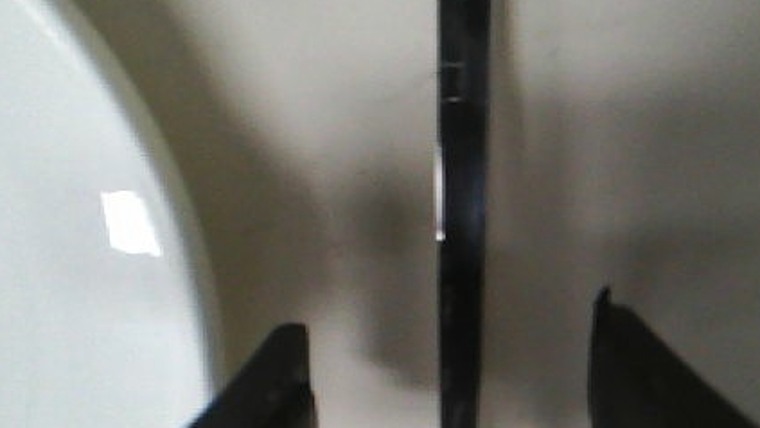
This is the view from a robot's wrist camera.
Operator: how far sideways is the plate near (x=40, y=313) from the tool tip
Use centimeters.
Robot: 7.0 cm to the left
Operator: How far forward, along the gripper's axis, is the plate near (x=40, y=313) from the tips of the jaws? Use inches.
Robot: 1.2 in
